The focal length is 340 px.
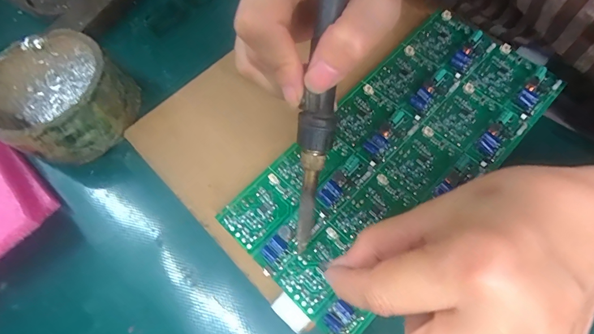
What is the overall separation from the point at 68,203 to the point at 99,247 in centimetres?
4.1

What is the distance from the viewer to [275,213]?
0.699 ft

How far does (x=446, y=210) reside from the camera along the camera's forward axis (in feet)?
0.46

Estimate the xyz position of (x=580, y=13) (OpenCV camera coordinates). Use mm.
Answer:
(150, -81, 166)

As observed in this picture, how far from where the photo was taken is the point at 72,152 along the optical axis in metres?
0.25

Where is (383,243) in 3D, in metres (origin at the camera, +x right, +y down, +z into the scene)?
(0.041, 0.035, 0.155)

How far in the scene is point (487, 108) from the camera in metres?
0.22

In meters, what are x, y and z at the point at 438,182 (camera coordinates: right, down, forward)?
(0.088, 0.009, 0.204)

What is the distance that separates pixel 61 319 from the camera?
22.1 centimetres

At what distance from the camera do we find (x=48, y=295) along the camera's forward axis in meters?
0.23

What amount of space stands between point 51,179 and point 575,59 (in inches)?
14.02

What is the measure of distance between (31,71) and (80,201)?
10.9cm

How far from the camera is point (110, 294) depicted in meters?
0.22

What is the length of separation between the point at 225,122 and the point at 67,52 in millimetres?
132

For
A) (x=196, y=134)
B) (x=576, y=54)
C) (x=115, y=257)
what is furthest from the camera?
(x=196, y=134)

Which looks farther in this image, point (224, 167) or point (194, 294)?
point (224, 167)

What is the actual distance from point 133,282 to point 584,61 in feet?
1.01

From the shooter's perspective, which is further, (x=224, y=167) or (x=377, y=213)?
(x=224, y=167)

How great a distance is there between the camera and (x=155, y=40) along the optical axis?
12.16 inches

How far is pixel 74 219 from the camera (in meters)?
0.25

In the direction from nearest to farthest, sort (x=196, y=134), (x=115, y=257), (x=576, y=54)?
1. (x=576, y=54)
2. (x=115, y=257)
3. (x=196, y=134)

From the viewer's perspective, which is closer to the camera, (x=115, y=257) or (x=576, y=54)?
(x=576, y=54)

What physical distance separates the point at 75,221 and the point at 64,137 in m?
0.06
